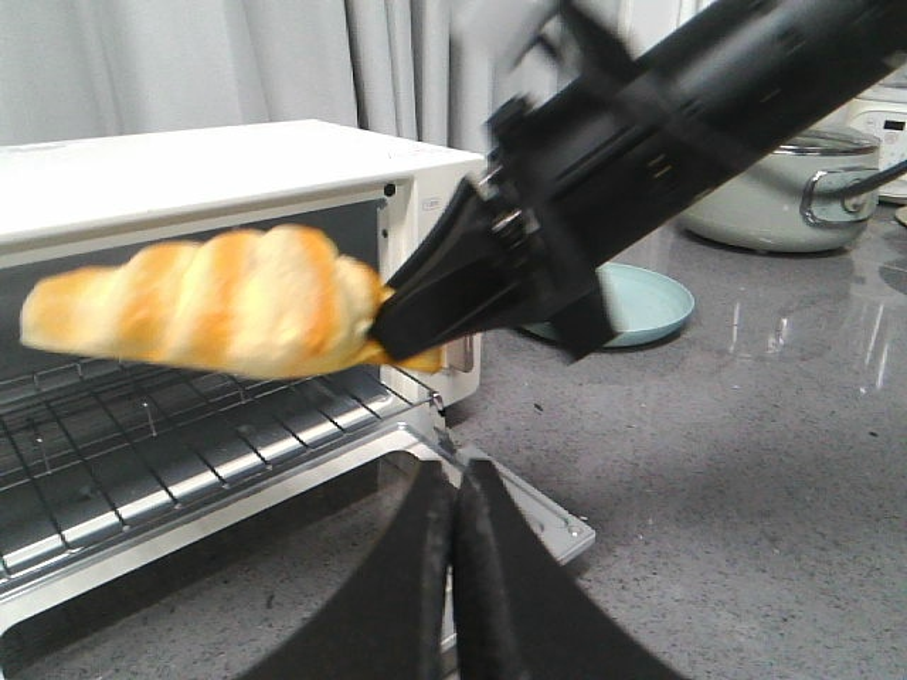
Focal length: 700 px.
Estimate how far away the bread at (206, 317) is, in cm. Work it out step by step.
Real size: about 4.4 cm
Endpoints: (206, 241), (206, 369)
Size in the image = 369 - 241 = 128 px
Depth = focal length * real size / size in the image = 700 * 4.4 / 128 = 24.1 cm
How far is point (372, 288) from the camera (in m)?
0.259
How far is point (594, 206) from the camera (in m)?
0.236
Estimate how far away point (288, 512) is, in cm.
43.5
